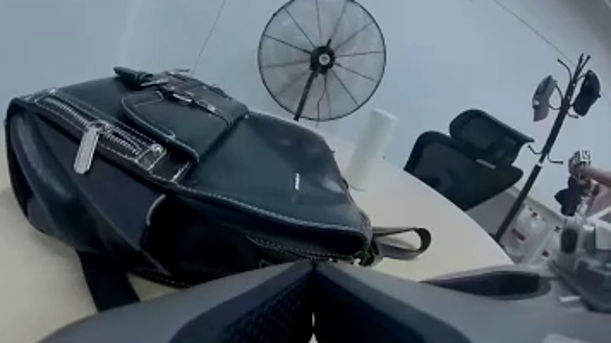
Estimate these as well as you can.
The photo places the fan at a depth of one hundred forty-eight centimetres.
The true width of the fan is seventy-seven centimetres.
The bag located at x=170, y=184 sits fifteen centimetres from the camera.
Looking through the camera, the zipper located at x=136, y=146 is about fifteen centimetres away.
